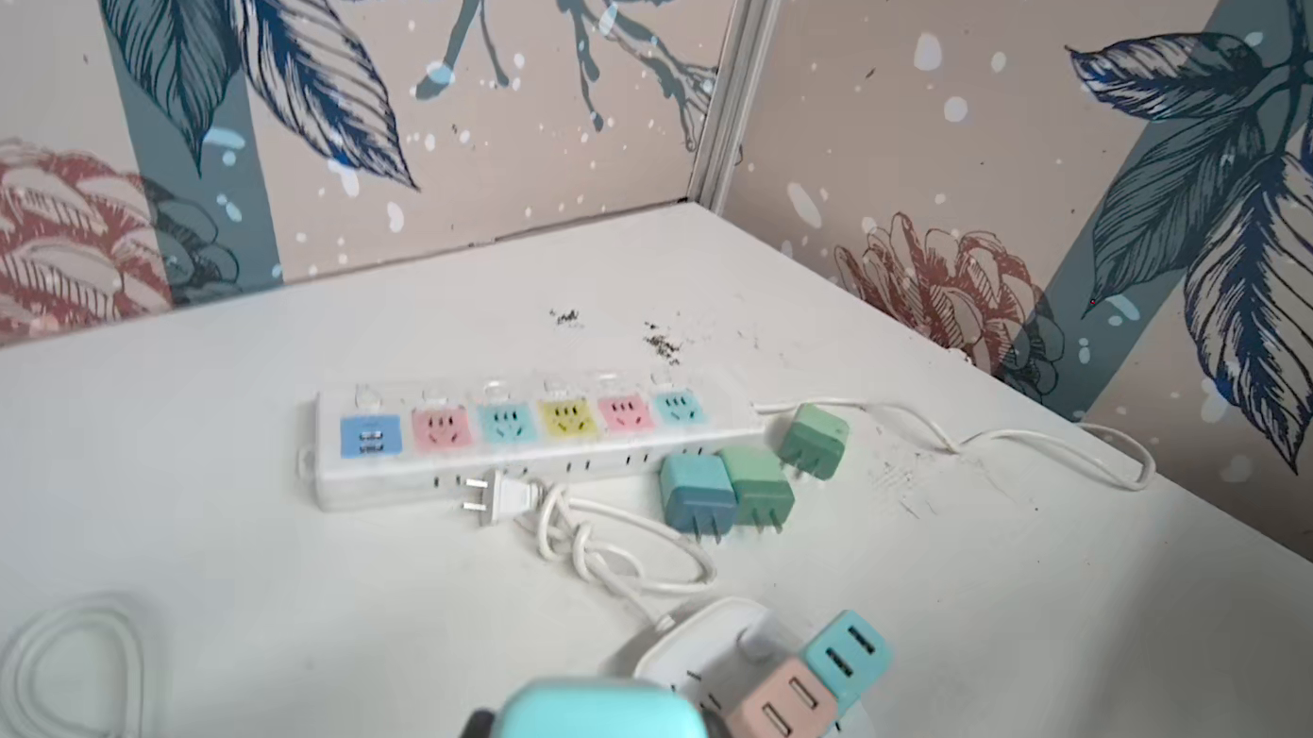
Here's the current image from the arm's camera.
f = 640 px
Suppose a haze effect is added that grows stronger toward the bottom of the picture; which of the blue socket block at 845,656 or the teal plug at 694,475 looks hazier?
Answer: the blue socket block
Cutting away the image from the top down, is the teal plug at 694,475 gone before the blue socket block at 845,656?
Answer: yes
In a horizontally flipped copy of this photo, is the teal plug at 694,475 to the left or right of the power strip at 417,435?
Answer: left
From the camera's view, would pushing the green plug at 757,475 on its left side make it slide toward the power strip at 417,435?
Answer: no
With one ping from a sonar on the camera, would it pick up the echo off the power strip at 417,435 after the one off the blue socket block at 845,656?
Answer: yes
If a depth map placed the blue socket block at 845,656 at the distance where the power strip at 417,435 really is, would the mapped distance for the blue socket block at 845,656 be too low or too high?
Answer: too high
